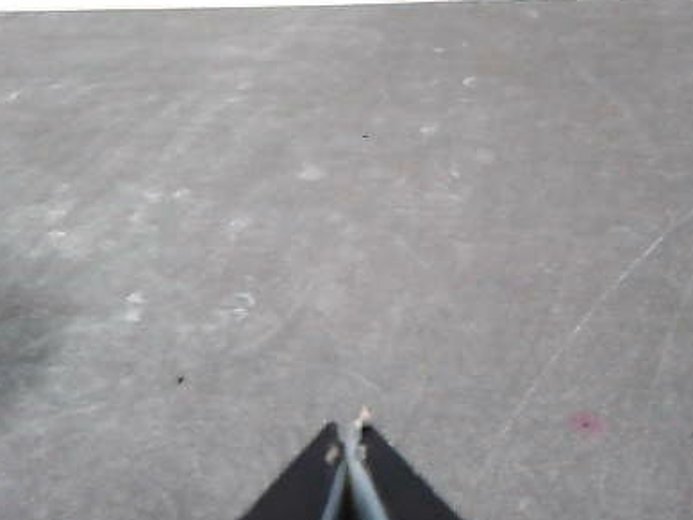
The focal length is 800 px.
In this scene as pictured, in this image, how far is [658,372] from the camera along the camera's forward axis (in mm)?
307

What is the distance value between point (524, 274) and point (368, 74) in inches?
11.17

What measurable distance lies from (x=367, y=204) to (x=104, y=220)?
14.4 centimetres

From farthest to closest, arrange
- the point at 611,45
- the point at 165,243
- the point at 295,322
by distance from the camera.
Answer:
the point at 611,45 → the point at 165,243 → the point at 295,322

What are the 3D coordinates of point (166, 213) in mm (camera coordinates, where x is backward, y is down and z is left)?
(-446, -26, 99)

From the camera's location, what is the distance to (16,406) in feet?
1.044

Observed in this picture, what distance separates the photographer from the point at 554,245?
386 mm

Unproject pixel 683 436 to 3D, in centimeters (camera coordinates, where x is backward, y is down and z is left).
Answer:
(-27.9, 6.2, -11.7)

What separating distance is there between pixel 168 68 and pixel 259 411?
417mm

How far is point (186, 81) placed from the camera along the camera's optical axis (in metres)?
0.621

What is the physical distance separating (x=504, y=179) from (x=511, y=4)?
0.332 m

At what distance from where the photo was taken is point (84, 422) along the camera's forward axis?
0.308 meters

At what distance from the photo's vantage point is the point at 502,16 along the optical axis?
691 mm

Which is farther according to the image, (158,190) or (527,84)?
(527,84)

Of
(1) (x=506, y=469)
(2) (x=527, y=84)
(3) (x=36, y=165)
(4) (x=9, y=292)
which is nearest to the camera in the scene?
(1) (x=506, y=469)

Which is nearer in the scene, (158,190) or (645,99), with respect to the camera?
(158,190)

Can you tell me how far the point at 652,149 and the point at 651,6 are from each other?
0.276m

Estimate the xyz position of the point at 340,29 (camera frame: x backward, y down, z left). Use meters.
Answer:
(-0.699, -0.198, 0.005)

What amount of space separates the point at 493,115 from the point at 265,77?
188 millimetres

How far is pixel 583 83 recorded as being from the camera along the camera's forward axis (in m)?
0.552

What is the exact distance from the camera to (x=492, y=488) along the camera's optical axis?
0.876ft

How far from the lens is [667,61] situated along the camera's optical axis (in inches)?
22.46

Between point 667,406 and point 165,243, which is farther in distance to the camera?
point 165,243
